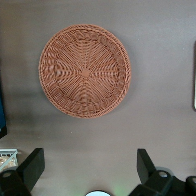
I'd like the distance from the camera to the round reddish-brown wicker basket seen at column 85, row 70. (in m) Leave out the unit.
0.535
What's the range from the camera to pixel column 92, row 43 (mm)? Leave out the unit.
513
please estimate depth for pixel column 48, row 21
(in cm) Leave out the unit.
52.3
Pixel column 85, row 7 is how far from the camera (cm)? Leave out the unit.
50.3
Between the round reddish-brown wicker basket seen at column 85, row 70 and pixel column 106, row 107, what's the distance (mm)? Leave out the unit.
142
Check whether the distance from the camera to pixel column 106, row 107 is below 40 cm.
no
